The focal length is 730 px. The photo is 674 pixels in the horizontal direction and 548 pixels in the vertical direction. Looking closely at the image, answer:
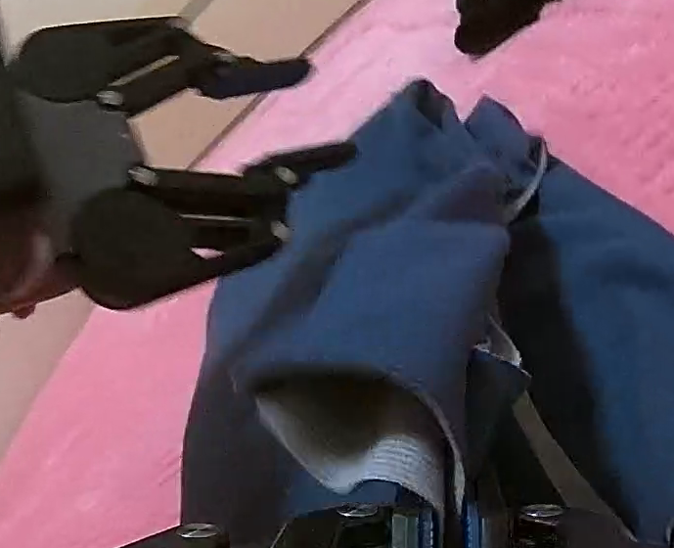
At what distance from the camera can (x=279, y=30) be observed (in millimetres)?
1796

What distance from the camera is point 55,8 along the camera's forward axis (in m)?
1.726

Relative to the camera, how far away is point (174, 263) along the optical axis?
0.313 metres

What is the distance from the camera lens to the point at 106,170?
0.307m

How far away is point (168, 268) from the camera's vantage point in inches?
12.26

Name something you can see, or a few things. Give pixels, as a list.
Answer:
- blue garment (410, 271)
